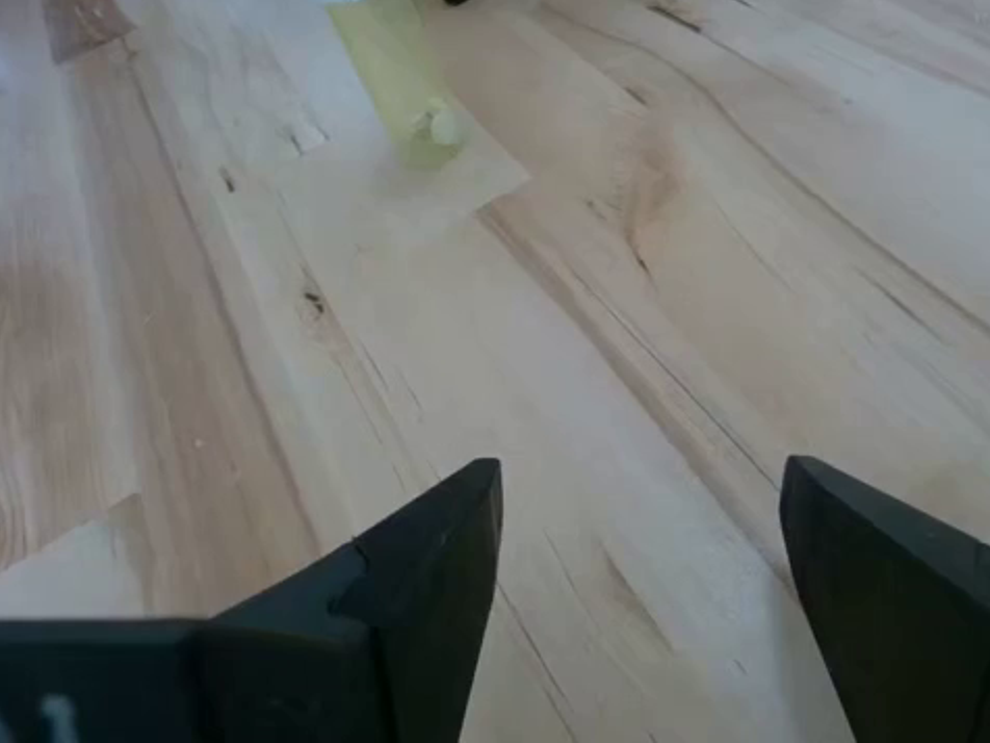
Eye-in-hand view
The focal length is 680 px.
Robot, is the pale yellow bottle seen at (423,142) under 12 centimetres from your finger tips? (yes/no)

no

